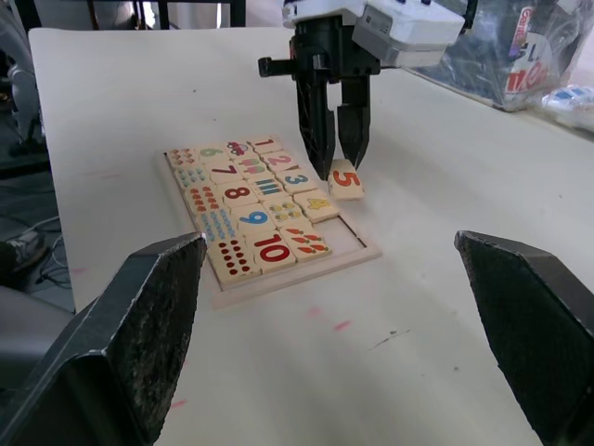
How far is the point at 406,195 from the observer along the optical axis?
334mm

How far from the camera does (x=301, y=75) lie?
262 millimetres

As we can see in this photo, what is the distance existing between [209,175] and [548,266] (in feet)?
0.946

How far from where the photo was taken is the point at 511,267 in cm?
7.7

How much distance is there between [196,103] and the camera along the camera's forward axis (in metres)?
0.453

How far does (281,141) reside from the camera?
15.24 inches

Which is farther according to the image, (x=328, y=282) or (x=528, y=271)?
(x=328, y=282)

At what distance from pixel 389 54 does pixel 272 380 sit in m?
0.188

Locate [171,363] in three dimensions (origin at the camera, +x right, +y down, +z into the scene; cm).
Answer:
(-2.7, 3.0, 7.6)

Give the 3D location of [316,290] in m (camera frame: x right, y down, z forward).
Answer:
(0.013, 0.046, 0.237)

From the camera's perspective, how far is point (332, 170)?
11.10 inches

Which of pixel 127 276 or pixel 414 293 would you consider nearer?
pixel 127 276

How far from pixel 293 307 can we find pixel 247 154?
183 millimetres

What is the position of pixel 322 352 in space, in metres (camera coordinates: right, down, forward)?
(0.015, 0.074, 0.202)

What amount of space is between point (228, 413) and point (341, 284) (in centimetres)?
10.7

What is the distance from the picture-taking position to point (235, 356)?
0.643ft

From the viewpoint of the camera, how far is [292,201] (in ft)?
0.995

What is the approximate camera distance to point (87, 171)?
32.1cm

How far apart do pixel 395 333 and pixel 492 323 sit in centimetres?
14.0

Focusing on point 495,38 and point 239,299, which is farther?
point 495,38

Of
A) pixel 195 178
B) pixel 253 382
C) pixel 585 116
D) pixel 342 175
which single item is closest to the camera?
pixel 253 382

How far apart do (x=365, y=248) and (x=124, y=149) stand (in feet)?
0.835

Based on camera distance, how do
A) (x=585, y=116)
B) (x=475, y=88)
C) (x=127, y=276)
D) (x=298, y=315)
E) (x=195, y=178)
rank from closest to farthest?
(x=127, y=276)
(x=298, y=315)
(x=195, y=178)
(x=585, y=116)
(x=475, y=88)
